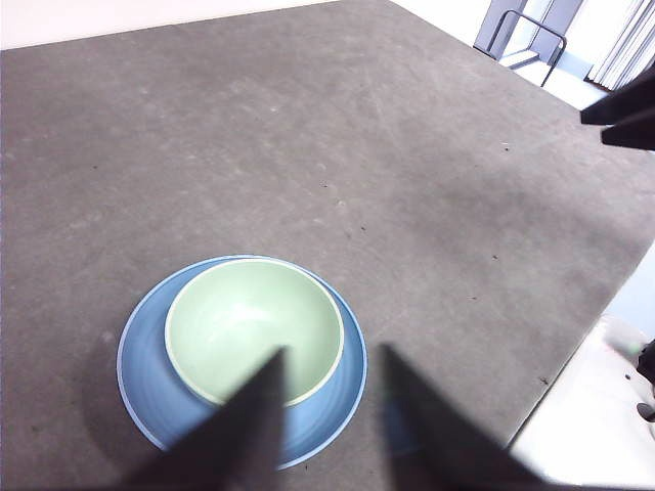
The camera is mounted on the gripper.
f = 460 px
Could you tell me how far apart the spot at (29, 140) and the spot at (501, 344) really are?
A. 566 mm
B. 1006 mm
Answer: A
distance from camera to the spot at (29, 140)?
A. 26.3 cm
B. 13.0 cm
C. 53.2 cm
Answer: C
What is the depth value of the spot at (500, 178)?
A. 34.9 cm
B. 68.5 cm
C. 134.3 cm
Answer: B
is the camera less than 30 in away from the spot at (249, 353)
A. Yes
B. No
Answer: A
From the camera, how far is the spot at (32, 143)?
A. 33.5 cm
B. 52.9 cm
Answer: B
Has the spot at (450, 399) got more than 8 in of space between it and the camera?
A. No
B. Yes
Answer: B
